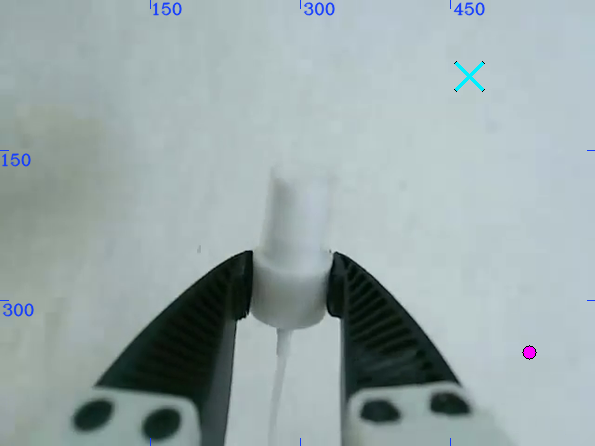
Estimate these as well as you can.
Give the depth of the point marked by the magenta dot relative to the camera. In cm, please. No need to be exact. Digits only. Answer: 32
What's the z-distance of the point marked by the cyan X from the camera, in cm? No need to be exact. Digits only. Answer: 33
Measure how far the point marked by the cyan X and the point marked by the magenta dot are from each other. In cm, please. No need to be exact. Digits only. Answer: 22
